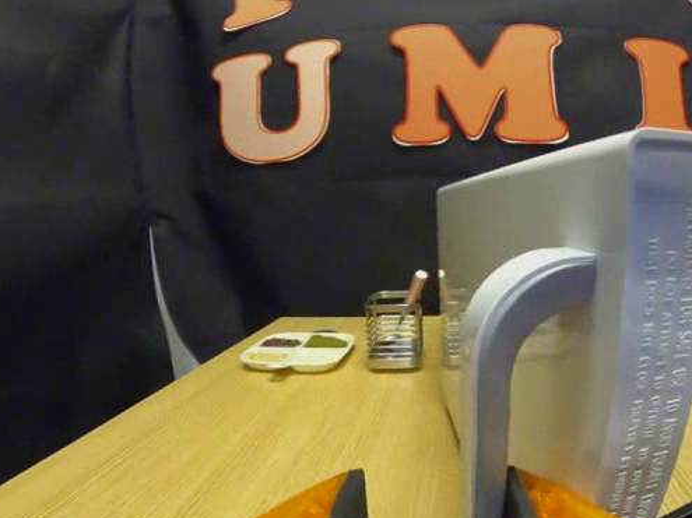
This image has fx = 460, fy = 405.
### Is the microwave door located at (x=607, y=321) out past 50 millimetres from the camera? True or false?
True

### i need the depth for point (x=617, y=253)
96 millimetres

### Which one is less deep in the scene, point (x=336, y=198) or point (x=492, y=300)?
Point (x=492, y=300)

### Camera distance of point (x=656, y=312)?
91 millimetres

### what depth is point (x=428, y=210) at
917 millimetres

